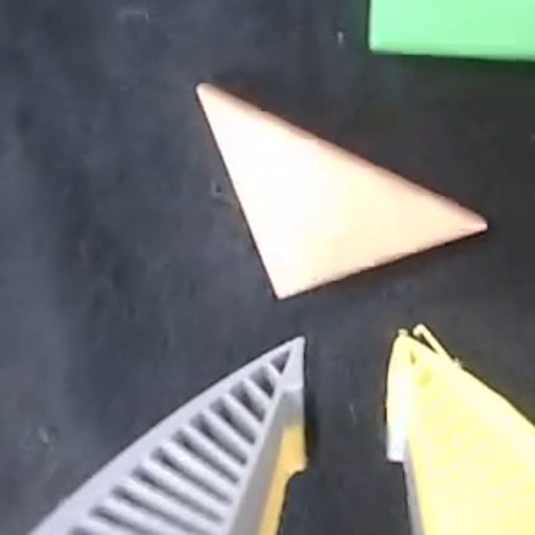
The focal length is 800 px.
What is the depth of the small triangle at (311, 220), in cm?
13.4
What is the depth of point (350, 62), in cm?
12.8
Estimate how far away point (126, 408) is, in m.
0.147
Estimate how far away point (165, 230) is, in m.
0.137
